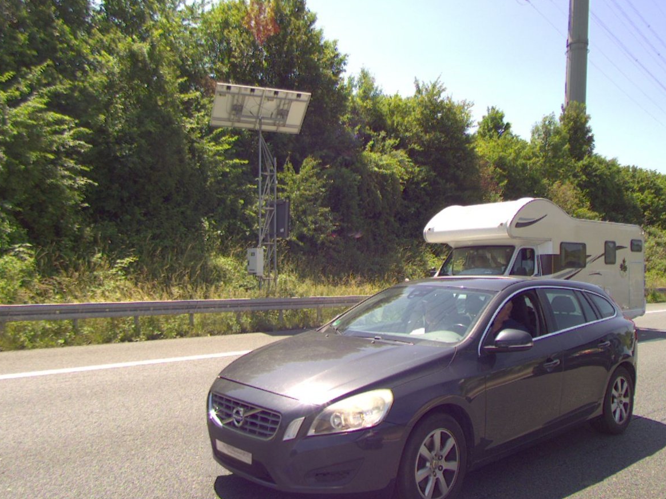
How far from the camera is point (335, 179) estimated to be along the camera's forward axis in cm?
2306

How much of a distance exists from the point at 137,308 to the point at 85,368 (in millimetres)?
4259

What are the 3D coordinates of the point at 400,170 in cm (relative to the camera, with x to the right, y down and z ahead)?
(332, -376, 2825)

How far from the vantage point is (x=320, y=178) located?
2078 centimetres

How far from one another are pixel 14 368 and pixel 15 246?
6.20 m

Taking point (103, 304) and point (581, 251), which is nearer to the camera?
point (103, 304)

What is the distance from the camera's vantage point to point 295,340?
14.2 feet

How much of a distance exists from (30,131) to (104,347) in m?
7.71

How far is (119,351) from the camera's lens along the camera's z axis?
10.2m

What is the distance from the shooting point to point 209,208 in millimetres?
20124

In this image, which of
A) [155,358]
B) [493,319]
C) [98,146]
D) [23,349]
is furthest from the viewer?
[98,146]

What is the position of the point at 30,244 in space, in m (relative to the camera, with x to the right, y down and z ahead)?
(-8.03, -0.13, 14.92)

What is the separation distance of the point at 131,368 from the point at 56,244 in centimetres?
822

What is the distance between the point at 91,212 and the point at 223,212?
4.64 meters

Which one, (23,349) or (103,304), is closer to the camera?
(23,349)

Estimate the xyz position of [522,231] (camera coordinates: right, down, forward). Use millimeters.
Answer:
(3881, -361, 11727)

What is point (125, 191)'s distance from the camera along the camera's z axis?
18099 mm

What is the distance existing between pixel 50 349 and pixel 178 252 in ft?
26.2

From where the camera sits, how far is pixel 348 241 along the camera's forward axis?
2311 cm

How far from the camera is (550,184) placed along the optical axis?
41088mm

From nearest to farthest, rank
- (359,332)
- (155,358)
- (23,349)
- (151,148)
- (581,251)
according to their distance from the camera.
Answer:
(359,332), (155,358), (23,349), (581,251), (151,148)

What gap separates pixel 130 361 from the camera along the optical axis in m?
8.99
